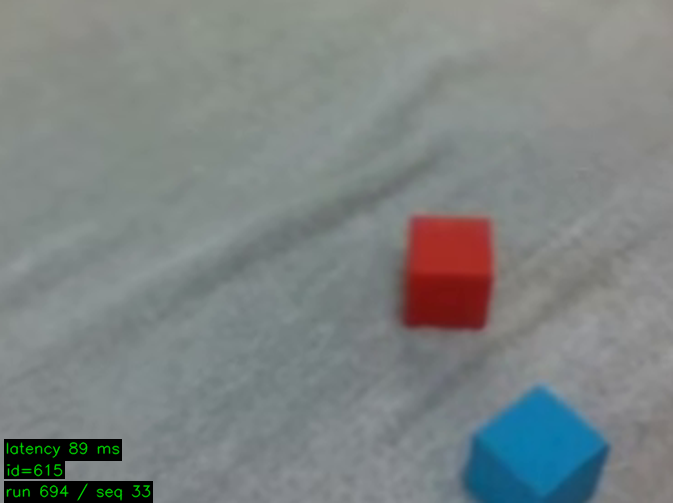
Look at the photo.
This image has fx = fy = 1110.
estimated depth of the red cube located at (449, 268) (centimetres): 53.6
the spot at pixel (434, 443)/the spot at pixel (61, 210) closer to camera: spot at pixel (434, 443)
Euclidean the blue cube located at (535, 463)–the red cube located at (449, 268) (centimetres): 11.5
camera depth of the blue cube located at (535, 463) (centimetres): 45.7
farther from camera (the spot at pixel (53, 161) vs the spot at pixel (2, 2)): spot at pixel (2, 2)
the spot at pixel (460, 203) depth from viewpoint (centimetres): 64.2
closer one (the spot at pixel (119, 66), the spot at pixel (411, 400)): spot at pixel (411, 400)
